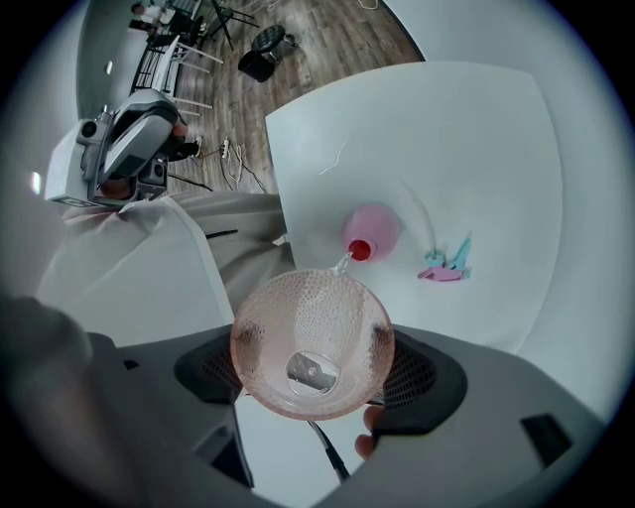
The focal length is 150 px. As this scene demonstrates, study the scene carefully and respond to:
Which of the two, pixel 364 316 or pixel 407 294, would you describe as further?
pixel 407 294

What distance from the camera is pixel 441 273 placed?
22.1cm

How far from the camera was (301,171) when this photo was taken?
29.1cm

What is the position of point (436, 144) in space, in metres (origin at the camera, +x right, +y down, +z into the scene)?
(0.199, -0.176, 0.173)

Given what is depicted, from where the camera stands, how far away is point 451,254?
0.210 m

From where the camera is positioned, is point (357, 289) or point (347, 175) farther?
point (347, 175)

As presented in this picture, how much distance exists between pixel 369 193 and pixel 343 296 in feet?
0.775

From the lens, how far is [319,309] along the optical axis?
72mm

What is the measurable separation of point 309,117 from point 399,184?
22.3 cm

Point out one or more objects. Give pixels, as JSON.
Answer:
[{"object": "white table", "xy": [476, 130]}, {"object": "small pink container", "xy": [377, 227]}]

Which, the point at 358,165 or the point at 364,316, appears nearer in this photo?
the point at 364,316

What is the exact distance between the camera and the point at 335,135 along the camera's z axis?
0.790ft

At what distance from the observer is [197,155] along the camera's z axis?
1559 millimetres

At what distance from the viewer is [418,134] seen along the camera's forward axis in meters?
0.181

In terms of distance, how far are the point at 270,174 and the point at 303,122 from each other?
1117 mm

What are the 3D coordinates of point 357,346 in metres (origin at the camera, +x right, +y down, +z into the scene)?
(0.023, 0.049, 0.069)

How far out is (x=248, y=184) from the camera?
134.9 cm

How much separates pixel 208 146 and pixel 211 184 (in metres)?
0.517
